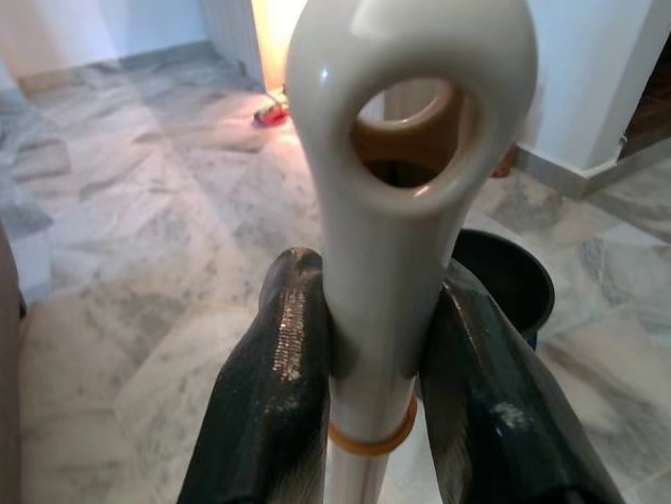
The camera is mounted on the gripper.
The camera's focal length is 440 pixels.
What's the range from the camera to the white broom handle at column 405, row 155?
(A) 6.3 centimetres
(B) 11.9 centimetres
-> A
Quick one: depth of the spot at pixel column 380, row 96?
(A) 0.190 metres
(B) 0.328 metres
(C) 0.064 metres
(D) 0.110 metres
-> C
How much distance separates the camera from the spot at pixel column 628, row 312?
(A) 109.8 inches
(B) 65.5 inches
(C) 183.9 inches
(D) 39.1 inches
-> D
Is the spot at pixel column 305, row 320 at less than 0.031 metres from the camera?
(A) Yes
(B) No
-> B
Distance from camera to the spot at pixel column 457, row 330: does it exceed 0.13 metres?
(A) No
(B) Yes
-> A
